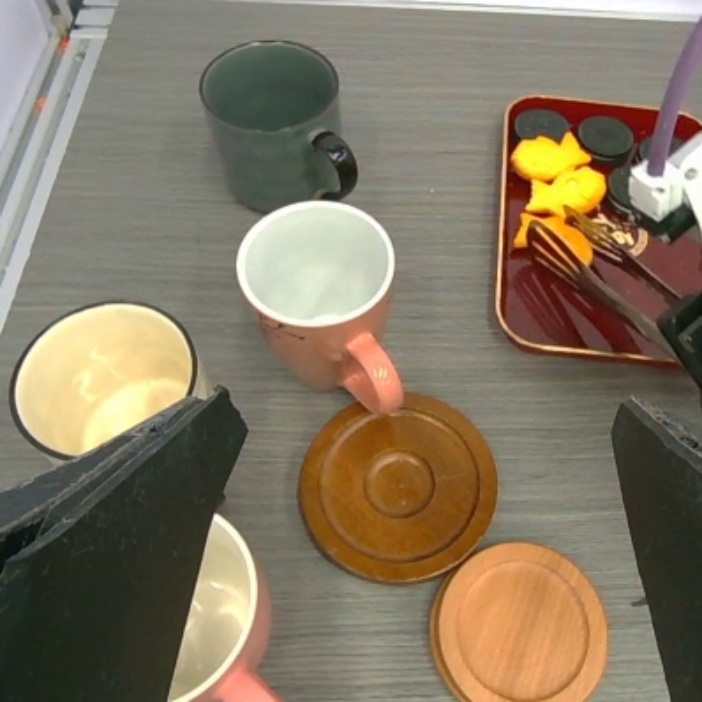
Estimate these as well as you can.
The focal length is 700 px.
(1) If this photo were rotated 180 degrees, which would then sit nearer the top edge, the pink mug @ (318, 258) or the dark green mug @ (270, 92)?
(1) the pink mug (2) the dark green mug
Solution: 1
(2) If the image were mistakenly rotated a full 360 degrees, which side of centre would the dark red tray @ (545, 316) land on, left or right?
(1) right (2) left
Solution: 1
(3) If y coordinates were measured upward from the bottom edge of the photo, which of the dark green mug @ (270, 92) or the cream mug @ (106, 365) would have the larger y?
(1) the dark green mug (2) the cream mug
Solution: 1
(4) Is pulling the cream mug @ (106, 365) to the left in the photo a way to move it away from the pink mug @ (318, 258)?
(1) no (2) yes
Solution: 2
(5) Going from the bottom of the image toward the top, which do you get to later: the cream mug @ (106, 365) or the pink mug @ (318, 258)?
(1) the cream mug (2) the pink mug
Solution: 2
